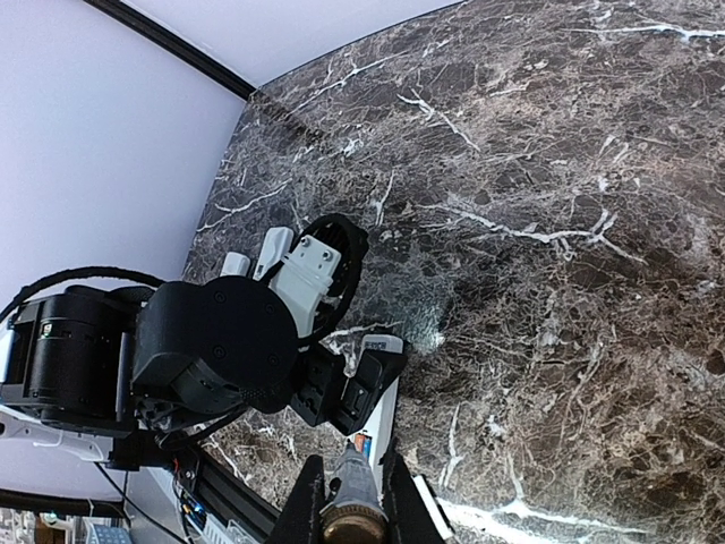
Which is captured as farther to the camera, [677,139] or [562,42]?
[562,42]

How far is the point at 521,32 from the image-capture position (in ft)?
1.215

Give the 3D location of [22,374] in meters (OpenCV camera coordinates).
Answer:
(-0.187, 0.058, 0.159)

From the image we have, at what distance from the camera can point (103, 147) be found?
24.87 inches

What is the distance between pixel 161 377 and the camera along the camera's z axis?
0.550 feet

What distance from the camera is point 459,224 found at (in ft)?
1.165

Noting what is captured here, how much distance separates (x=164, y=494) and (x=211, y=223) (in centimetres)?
51.0

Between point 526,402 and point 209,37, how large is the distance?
2.825ft

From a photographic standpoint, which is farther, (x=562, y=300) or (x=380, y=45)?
(x=380, y=45)

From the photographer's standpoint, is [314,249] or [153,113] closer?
[314,249]

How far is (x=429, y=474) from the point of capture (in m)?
0.293

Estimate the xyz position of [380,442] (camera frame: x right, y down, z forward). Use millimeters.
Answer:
(25, 148, 316)

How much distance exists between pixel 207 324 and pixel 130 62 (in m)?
0.795

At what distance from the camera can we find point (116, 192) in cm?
65.8

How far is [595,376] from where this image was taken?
23.6 cm

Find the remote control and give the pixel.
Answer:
(385, 404)

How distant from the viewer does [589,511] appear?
0.202 metres

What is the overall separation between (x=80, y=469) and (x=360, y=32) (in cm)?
101.5
